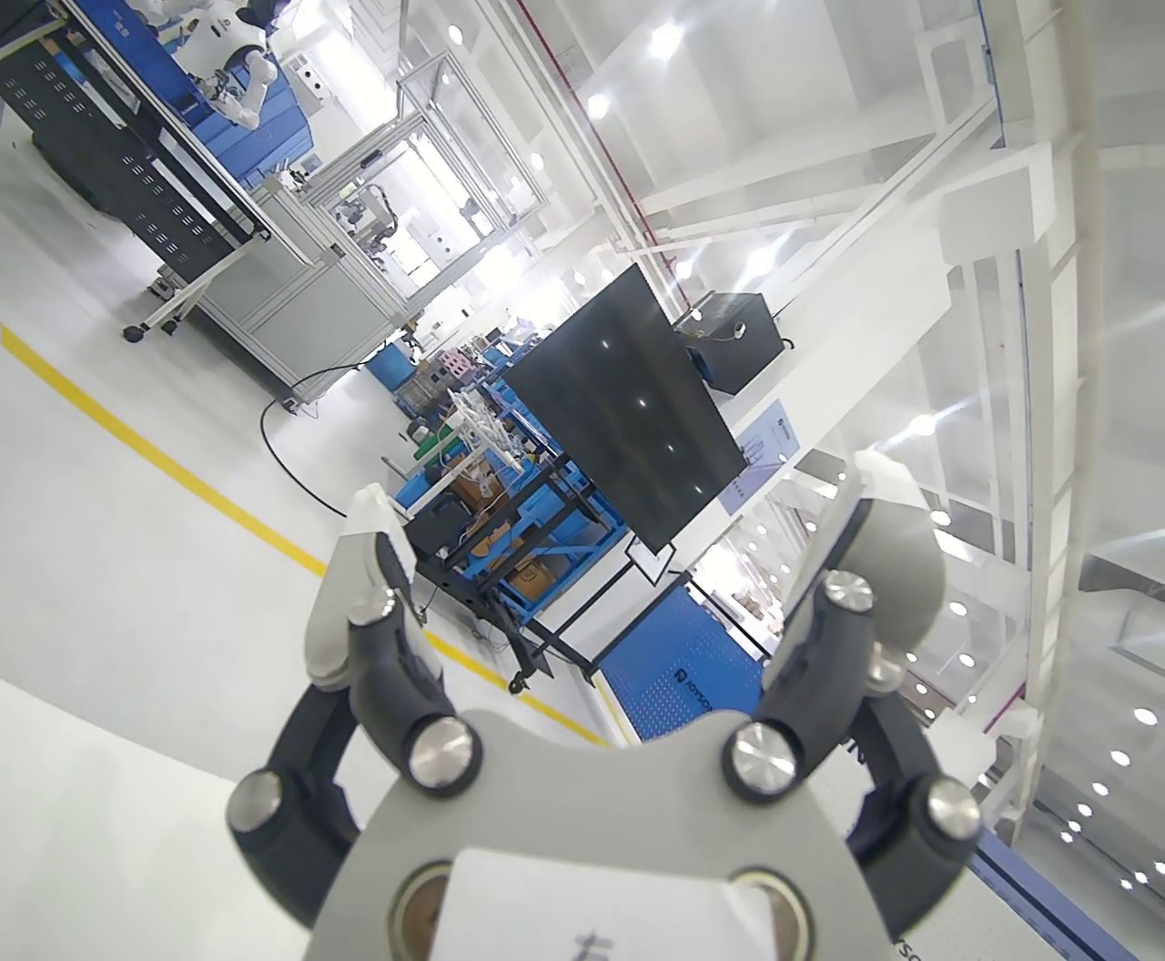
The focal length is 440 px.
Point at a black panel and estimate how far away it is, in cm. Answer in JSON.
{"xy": [628, 410], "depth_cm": 220.9}
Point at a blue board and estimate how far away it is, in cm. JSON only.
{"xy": [692, 674], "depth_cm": 303.1}
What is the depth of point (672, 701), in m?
2.981
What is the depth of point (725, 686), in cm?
285.7
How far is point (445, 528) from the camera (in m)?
2.206
